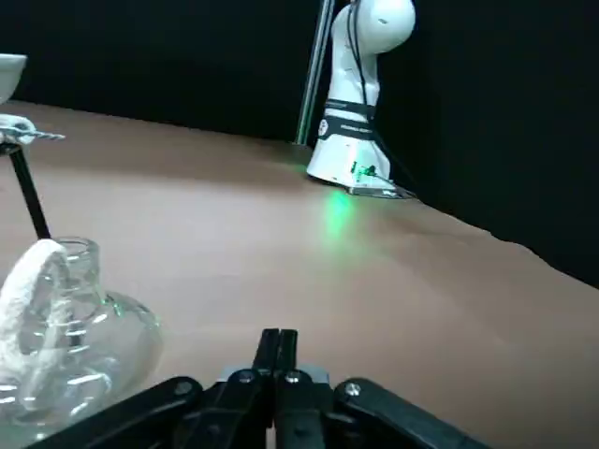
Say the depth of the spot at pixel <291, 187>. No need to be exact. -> 73 cm
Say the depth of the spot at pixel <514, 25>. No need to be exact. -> 63 cm
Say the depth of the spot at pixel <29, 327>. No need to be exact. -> 13 cm
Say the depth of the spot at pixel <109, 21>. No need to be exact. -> 111 cm
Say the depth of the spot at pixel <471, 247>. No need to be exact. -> 57 cm
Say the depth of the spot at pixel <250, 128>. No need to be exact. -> 139 cm
